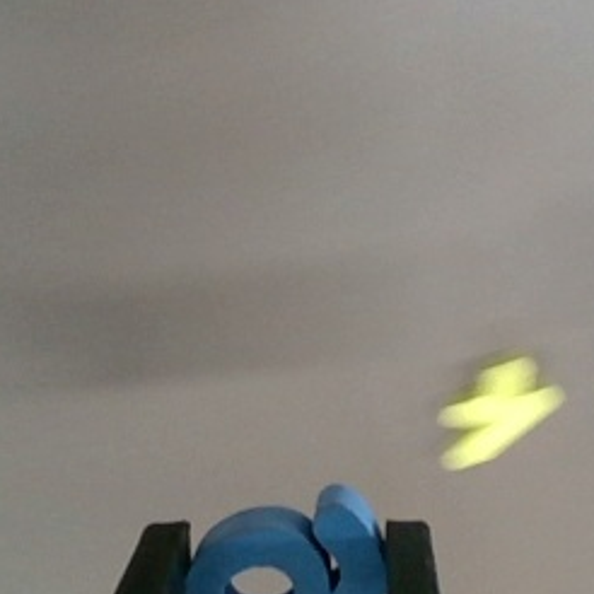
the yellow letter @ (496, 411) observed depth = 28.2 cm
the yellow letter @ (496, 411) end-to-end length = 4.0 cm
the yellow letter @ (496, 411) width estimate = 2.1 cm
